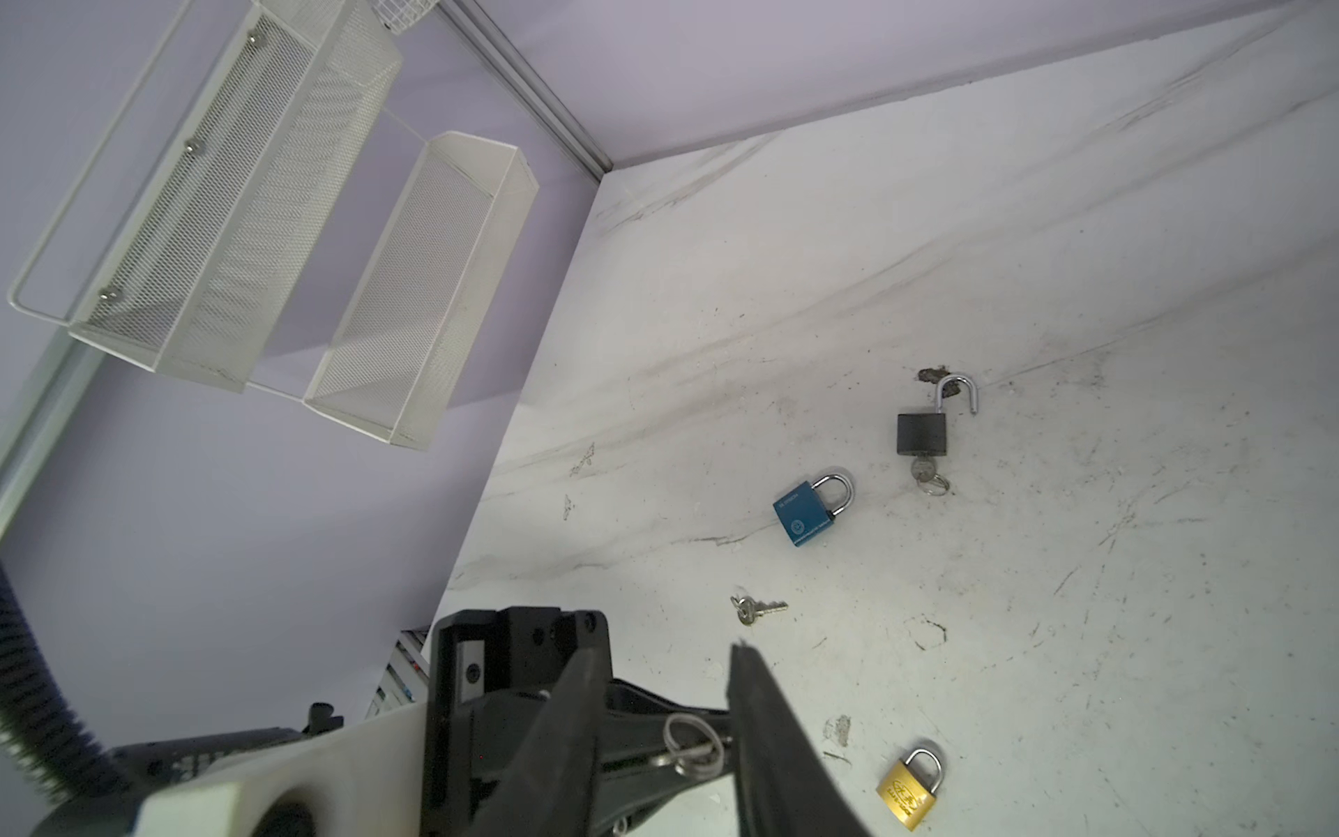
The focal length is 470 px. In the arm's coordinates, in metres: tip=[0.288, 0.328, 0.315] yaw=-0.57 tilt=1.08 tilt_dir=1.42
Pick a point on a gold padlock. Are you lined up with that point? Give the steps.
Gold padlock: pixel (909, 800)
Spot straight below the gripper: (932, 664)
Offset right in the picture ≈ -0.029 m
Offset up in the picture ≈ -0.068 m
Picture right, in the arm's axes = (cos(yaw), sin(yaw)) = (cos(-0.57), sin(-0.57)) = (0.842, -0.540)
Picture up, in the arm's axes = (-sin(yaw), cos(yaw)) = (0.540, 0.842)
Move = offset right × picture right + offset up × picture up = -0.029 × (0.842, -0.540) + (-0.068) × (0.540, 0.842) = (-0.061, -0.042) m
Target = tip + move = (0.288, 0.328) + (-0.061, -0.042) = (0.227, 0.286) m
Distance to move = √((-0.061)² + (-0.042)²) = 0.074 m
Lined up (within 0.02 m)? 0.074 ≥ 0.02, so no
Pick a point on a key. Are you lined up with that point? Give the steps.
Key: pixel (746, 605)
Spot straight below the gripper: (932, 664)
Offset right in the picture ≈ -0.129 m
Offset up in the picture ≈ 0.041 m
Picture right, in the arm's axes = (cos(yaw), sin(yaw)) = (cos(-0.57), sin(-0.57)) = (0.842, -0.540)
Picture up, in the arm's axes = (-sin(yaw), cos(yaw)) = (0.540, 0.842)
Move = offset right × picture right + offset up × picture up = -0.129 × (0.842, -0.540) + 0.041 × (0.540, 0.842) = (-0.086, 0.104) m
Target = tip + move = (0.288, 0.328) + (-0.086, 0.104) = (0.202, 0.432) m
Distance to move = √((-0.086)² + 0.104²) = 0.135 m
Lined up (within 0.02 m)? 0.135 ≥ 0.02, so no
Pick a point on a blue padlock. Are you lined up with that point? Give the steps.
Blue padlock: pixel (802, 510)
Spot straight below the gripper: (932, 664)
Offset right in the picture ≈ -0.066 m
Offset up in the picture ≈ 0.103 m
Picture right, in the arm's axes = (cos(yaw), sin(yaw)) = (cos(-0.57), sin(-0.57)) = (0.842, -0.540)
Picture up, in the arm's axes = (-sin(yaw), cos(yaw)) = (0.540, 0.842)
Move = offset right × picture right + offset up × picture up = -0.066 × (0.842, -0.540) + 0.103 × (0.540, 0.842) = (0.000, 0.122) m
Target = tip + move = (0.288, 0.328) + (0.000, 0.122) = (0.288, 0.450) m
Distance to move = √(0.000² + 0.122²) = 0.122 m
Lined up (within 0.02 m)? 0.122 ≥ 0.02, so no
